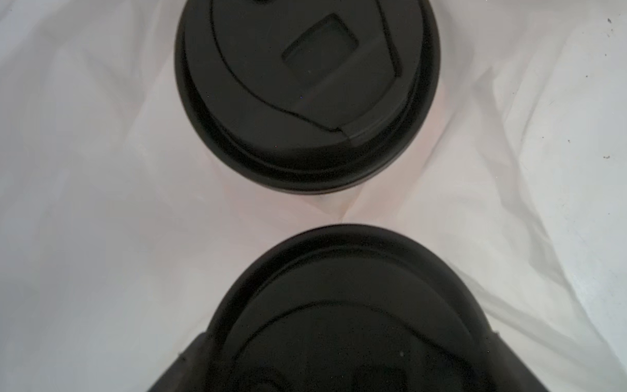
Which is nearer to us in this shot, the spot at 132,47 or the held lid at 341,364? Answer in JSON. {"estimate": "held lid at 341,364"}
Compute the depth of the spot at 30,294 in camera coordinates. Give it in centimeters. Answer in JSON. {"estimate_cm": 29.4}
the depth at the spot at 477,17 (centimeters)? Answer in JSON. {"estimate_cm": 27.3}
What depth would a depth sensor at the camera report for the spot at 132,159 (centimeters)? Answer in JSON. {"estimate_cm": 29.3}
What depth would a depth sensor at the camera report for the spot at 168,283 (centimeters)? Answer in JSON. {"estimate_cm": 28.5}
